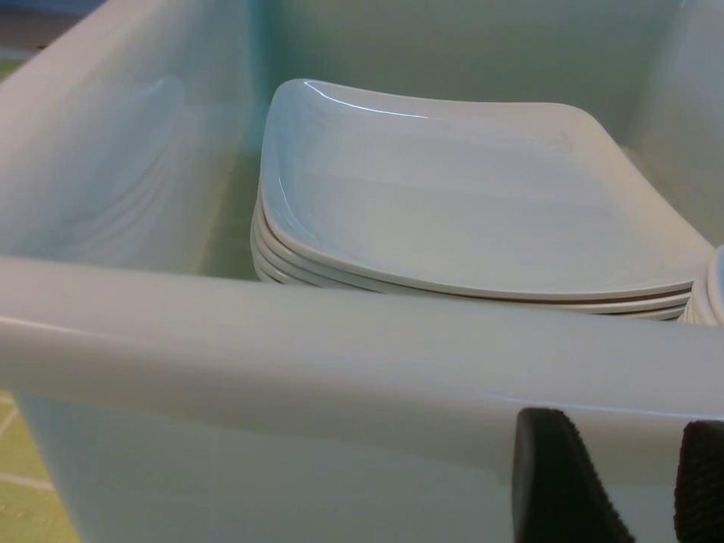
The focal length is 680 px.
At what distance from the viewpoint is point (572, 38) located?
55.0 cm

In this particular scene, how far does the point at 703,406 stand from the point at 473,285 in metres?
0.188

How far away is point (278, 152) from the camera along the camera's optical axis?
1.247 feet

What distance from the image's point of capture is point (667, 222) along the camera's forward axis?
1.247ft

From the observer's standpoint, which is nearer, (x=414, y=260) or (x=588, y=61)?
(x=414, y=260)

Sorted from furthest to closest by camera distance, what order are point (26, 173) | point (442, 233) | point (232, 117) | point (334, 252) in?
point (232, 117) > point (442, 233) > point (334, 252) > point (26, 173)

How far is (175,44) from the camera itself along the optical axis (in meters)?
0.305

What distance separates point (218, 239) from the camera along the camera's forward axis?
394 mm

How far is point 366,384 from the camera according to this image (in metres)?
0.118

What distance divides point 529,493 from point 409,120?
41.6 cm

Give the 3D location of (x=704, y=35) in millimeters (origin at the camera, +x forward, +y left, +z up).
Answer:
(508, -255, 177)

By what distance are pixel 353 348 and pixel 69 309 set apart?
0.171 ft

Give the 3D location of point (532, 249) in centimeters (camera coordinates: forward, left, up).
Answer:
(35.6, -9.0, 1.2)

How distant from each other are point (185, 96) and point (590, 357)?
257mm

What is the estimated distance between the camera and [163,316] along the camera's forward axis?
0.417 feet

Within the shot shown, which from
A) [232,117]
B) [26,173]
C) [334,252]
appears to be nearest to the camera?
[26,173]

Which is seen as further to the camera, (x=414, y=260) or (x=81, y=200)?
(x=414, y=260)

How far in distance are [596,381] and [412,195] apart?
0.281m

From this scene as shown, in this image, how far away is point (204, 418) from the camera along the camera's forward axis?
0.126m

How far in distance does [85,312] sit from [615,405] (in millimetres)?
95

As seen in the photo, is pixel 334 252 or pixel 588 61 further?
pixel 588 61

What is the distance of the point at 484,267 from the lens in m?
0.334

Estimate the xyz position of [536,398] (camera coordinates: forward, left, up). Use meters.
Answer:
(0.116, -0.030, -0.022)
